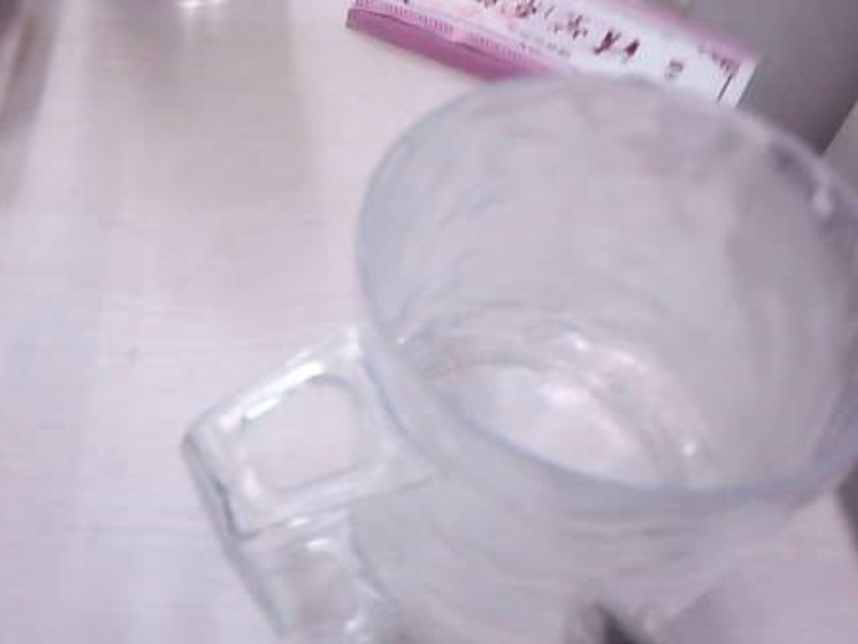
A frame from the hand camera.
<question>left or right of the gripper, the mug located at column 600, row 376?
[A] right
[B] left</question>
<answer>[A]</answer>
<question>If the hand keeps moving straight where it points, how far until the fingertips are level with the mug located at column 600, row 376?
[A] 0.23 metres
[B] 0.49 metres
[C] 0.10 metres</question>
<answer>[C]</answer>
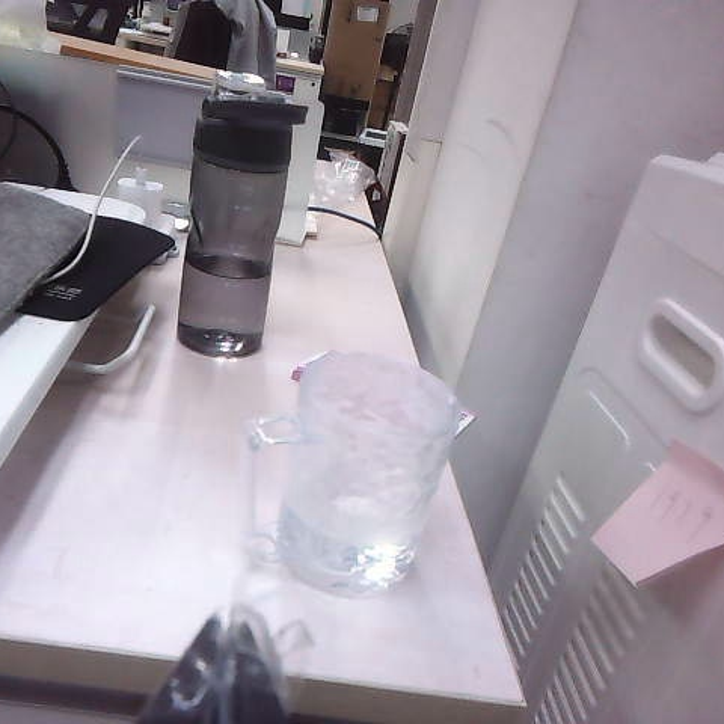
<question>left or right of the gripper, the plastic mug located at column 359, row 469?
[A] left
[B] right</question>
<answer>[B]</answer>
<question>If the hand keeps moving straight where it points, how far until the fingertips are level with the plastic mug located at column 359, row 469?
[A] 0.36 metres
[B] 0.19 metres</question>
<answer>[B]</answer>
